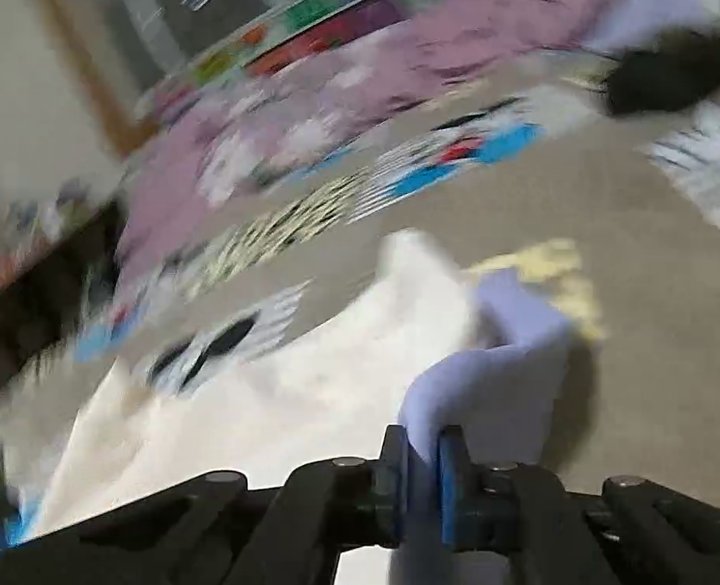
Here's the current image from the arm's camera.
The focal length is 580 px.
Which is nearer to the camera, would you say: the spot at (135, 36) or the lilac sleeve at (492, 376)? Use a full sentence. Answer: Comparing the spot at (135, 36) and the lilac sleeve at (492, 376), the smaller distance from the camera belongs to the lilac sleeve at (492, 376).
